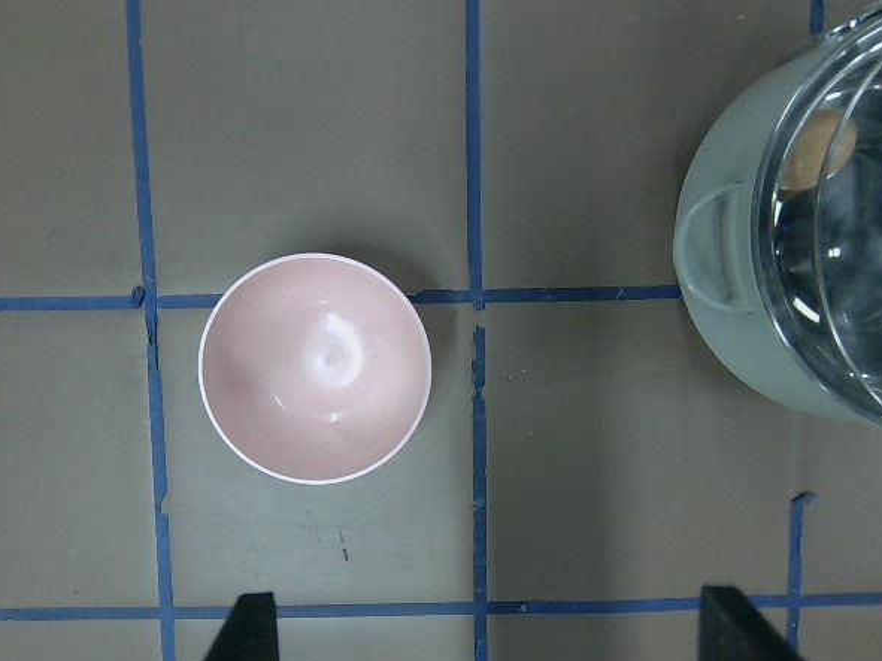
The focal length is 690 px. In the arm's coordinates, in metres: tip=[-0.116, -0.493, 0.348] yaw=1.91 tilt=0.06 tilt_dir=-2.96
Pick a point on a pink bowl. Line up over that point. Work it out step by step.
Pink bowl: pixel (317, 358)
Spot straight below the gripper: (445, 413)
Gap right in the image ~ -0.093 m
Gap up in the image ~ 0.043 m
Image right, in the arm's axes = (cos(yaw), sin(yaw)) = (cos(1.91), sin(1.91)) = (-0.333, 0.943)
Image up, in the arm's axes = (-sin(yaw), cos(yaw)) = (-0.943, -0.333)
Move = gap right * image right + gap up * image up = -0.093 * (-0.333, 0.943) + 0.043 * (-0.943, -0.333) = (-0.010, -0.102) m
Target = tip + move = (-0.116, -0.493) + (-0.010, -0.102) = (-0.126, -0.595) m
Length of the move = sqrt((-0.010)**2 + (-0.102)**2) = 0.102 m
Lined up to begin with (within 0.02 m)? 0.102 >= 0.02, so no
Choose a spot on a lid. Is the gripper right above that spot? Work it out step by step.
Lid: pixel (829, 239)
Spot straight below the gripper: (445, 413)
Gap right in the image ~ 0.257 m
Gap up in the image ~ 0.119 m
Image right, in the arm's axes = (cos(yaw), sin(yaw)) = (cos(1.91), sin(1.91)) = (-0.333, 0.943)
Image up, in the arm's axes = (-sin(yaw), cos(yaw)) = (-0.943, -0.333)
Move = gap right * image right + gap up * image up = 0.257 * (-0.333, 0.943) + 0.119 * (-0.943, -0.333) = (-0.198, 0.203) m
Target = tip + move = (-0.116, -0.493) + (-0.198, 0.203) = (-0.314, -0.290) m
Length of the move = sqrt((-0.198)**2 + 0.203**2) = 0.284 m
Lined up (within 0.02 m)? 0.284 >= 0.02, so no
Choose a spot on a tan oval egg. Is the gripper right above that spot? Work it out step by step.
Tan oval egg: pixel (808, 152)
Spot straight below the gripper: (445, 413)
Gap right in the image ~ 0.225 m
Gap up in the image ~ 0.169 m
Image right, in the arm's axes = (cos(yaw), sin(yaw)) = (cos(1.91), sin(1.91)) = (-0.333, 0.943)
Image up, in the arm's axes = (-sin(yaw), cos(yaw)) = (-0.943, -0.333)
Move = gap right * image right + gap up * image up = 0.225 * (-0.333, 0.943) + 0.169 * (-0.943, -0.333) = (-0.234, 0.156) m
Target = tip + move = (-0.116, -0.493) + (-0.234, 0.156) = (-0.350, -0.337) m
Length of the move = sqrt((-0.234)**2 + 0.156**2) = 0.281 m
Lined up (within 0.02 m)? 0.281 >= 0.02, so no
